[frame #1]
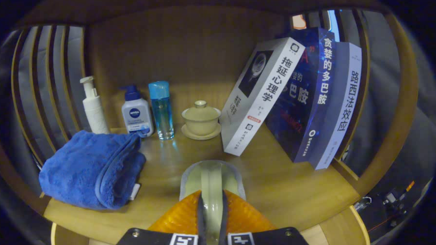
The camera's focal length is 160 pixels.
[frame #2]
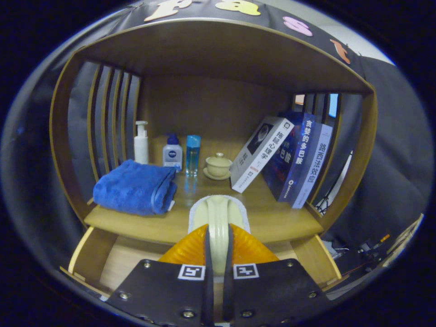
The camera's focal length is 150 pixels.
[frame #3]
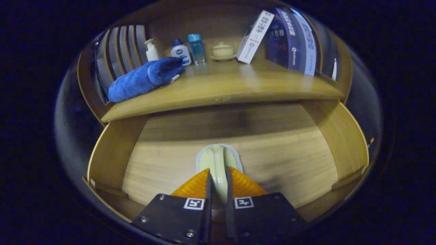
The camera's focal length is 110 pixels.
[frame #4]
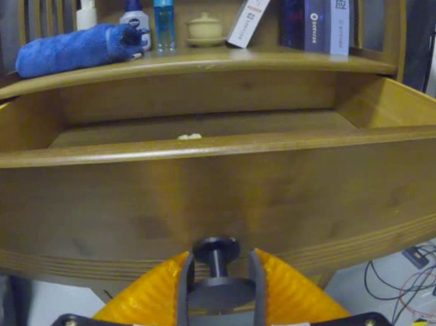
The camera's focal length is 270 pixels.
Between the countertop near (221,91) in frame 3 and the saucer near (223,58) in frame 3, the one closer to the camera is the countertop.
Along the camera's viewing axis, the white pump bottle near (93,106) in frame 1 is 26.3 cm out.
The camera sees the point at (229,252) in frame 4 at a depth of 15.2 cm.
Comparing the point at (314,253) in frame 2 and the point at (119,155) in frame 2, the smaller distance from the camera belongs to the point at (314,253) in frame 2.
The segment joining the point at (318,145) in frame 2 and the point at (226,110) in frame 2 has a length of 31.2 cm.
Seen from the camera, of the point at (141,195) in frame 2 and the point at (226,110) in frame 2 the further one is the point at (226,110) in frame 2.
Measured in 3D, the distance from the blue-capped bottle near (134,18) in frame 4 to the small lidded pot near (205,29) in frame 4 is 15.1 cm.
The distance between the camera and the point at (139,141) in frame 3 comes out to 24.9 cm.
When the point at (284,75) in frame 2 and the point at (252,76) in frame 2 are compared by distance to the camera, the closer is the point at (284,75) in frame 2.
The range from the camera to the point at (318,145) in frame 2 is 27.3 cm.
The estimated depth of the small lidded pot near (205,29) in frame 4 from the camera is 45.3 cm.
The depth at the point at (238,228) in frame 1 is 7.0 cm.
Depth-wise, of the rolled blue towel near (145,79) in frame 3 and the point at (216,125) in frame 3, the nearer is the rolled blue towel near (145,79) in frame 3.
